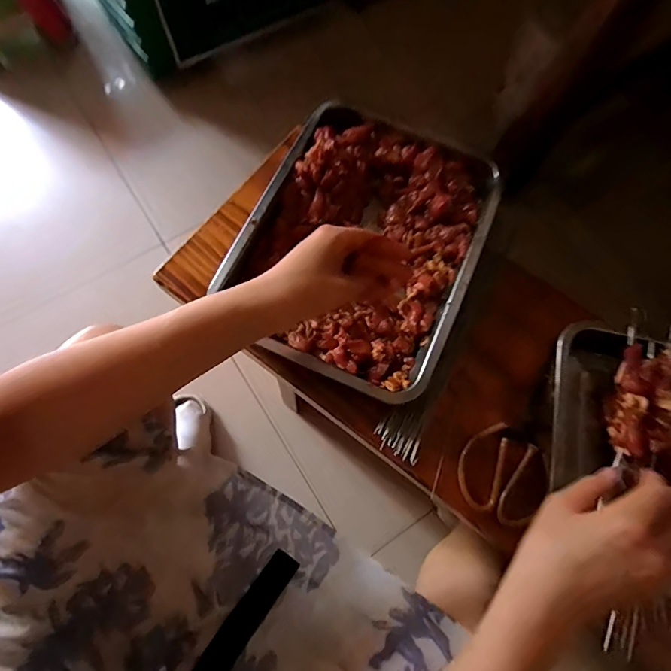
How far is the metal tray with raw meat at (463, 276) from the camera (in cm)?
52.0
